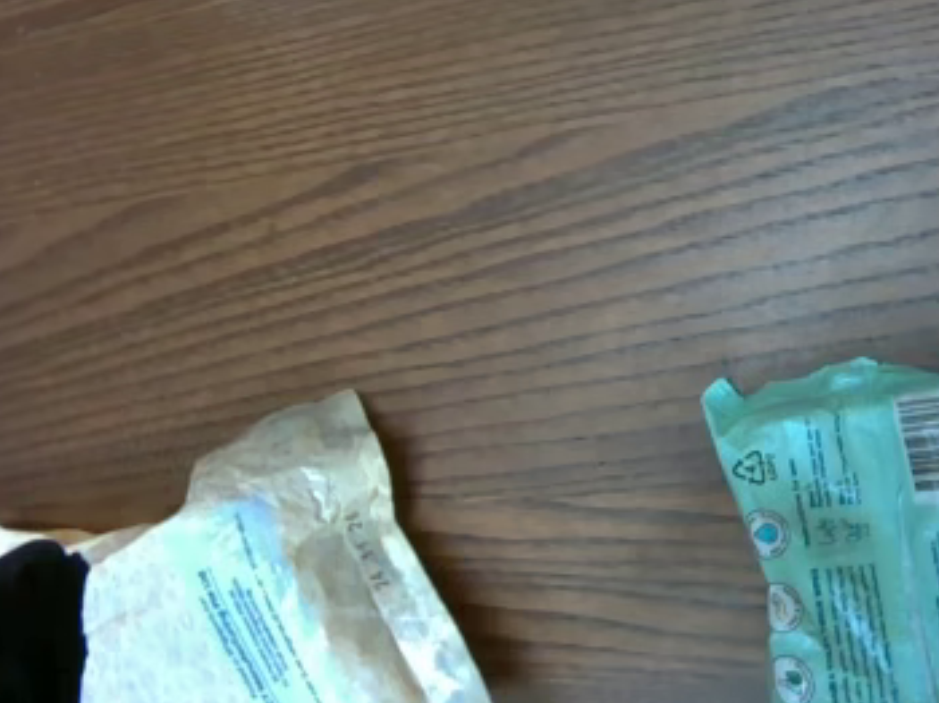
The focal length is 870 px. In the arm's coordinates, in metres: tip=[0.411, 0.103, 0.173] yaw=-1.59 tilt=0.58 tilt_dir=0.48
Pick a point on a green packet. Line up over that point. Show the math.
Green packet: pixel (862, 449)
Going straight down, the gripper lands at: (712, 437)
Offset right in the picture ≈ 0.041 m
Offset up in the picture ≈ -0.001 m
Picture right, in the arm's axes = (cos(yaw), sin(yaw)) = (cos(-1.59), sin(-1.59)) = (-0.019, -1.000)
Picture up, in the arm's axes = (-sin(yaw), cos(yaw)) = (1.000, -0.019)
Move = offset right × picture right + offset up × picture up = 0.041 × (-0.019, -1.000) + (-0.001) × (1.000, -0.019) = (-0.002, -0.041) m
Goal = tip + move = (0.411, 0.103) + (-0.002, -0.041) = (0.409, 0.062) m
Distance to move = √((-0.002)² + (-0.041)²) = 0.041 m
Lined up before moving (within 0.02 m)? 0.041 ≥ 0.02, so no
